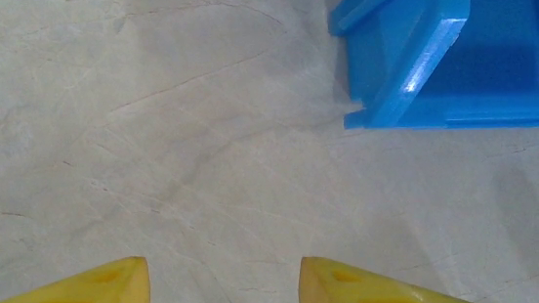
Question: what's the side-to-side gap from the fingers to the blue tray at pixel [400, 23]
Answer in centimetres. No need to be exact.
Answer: right 8 centimetres

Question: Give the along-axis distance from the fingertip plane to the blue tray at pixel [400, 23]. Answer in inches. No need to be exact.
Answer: 4 inches

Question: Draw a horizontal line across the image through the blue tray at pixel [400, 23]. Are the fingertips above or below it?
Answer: below

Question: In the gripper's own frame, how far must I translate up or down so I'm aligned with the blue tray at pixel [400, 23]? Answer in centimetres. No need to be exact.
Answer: up 4 centimetres

